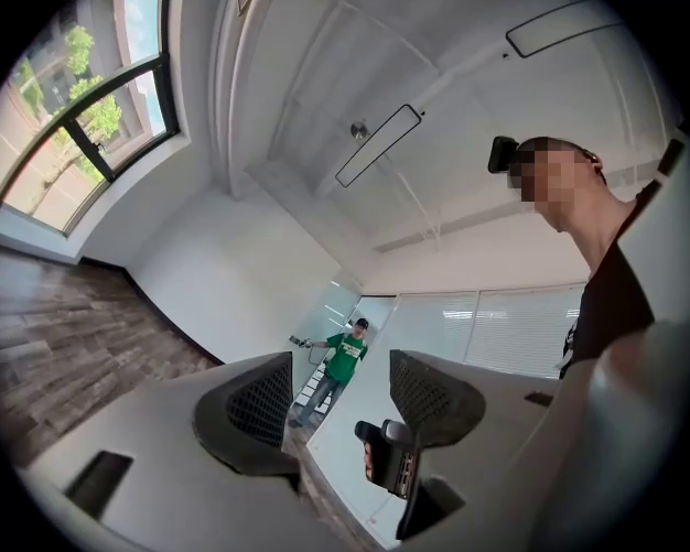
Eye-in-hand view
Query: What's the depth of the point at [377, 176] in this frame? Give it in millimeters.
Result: Approx. 2042 mm.
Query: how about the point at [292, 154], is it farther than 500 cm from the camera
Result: No.
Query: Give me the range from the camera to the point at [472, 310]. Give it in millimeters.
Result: Approx. 1355 mm.
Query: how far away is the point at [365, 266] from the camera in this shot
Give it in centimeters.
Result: Approx. 313.1 cm.
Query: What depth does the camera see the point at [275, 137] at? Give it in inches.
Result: Approx. 76.9 in.
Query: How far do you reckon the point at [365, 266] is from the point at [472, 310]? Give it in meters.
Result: Approx. 2.023 m.
